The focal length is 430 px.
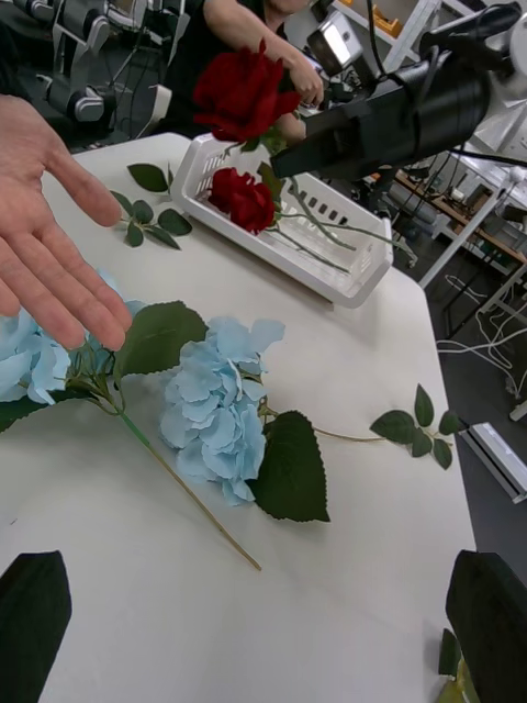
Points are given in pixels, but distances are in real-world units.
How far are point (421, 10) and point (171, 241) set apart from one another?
535.0 cm

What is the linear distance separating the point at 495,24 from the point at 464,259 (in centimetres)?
531.4

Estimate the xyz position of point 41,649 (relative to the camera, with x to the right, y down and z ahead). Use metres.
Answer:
(-0.047, 0.064, 0.092)

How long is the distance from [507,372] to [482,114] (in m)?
3.333

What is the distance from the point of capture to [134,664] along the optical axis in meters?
0.255

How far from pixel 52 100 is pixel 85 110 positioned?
153 mm

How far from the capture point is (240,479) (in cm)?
37.0

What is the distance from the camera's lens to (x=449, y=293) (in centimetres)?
399.1

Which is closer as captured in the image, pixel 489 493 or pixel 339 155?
pixel 339 155

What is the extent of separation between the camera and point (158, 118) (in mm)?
1401

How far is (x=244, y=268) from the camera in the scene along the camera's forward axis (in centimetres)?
69.3

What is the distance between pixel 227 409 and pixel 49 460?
0.460 feet

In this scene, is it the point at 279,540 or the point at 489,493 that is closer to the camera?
the point at 279,540

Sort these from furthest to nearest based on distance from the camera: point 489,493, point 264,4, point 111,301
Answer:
1. point 489,493
2. point 264,4
3. point 111,301

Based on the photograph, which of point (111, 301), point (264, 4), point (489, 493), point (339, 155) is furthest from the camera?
point (489, 493)

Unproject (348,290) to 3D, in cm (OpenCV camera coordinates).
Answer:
(15.8, -11.0, 77.7)

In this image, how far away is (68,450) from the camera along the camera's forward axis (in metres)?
0.332

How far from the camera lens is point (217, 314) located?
0.565 m

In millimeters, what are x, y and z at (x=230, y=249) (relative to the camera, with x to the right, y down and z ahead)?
(-52, -170, 719)

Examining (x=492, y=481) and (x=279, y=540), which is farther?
(x=492, y=481)

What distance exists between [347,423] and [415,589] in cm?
19.1

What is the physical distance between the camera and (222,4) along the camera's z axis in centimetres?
115.6

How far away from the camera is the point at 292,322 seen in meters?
0.643
